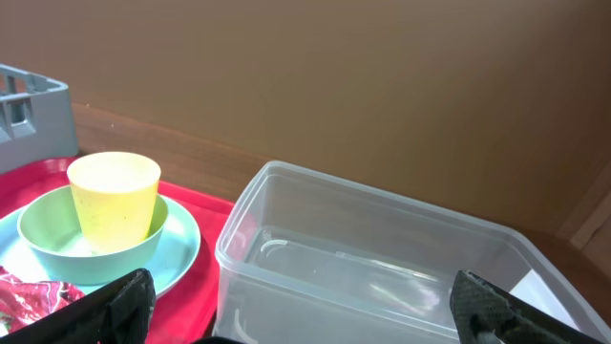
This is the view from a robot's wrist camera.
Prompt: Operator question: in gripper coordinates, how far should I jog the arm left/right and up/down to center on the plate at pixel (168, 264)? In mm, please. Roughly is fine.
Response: It's 135 millimetres left and 141 millimetres down in the gripper's frame.

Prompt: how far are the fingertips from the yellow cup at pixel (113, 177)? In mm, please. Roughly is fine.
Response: Distance is 254 millimetres.

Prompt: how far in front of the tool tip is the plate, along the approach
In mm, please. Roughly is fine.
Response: 169 millimetres ahead.

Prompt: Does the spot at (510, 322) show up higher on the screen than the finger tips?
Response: No.

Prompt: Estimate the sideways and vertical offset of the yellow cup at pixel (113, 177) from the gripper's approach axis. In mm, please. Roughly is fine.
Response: Shift 173 millimetres left and 50 millimetres down.

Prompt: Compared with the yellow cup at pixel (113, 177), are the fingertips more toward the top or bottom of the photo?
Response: The fingertips are nearer the bottom of the photo than the yellow cup at pixel (113, 177).

